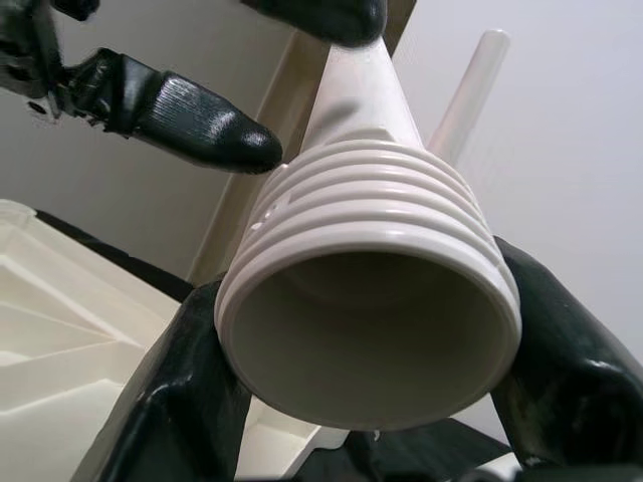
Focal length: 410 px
From the viewpoint of this photo, the surface at [251, 160] is 13.6 centimeters away.
Looking through the camera, the surface at [326, 159] is about 7.1 centimeters away.
The surface at [326, 159] and the surface at [548, 290] sit about 4.2 centimeters from each other.
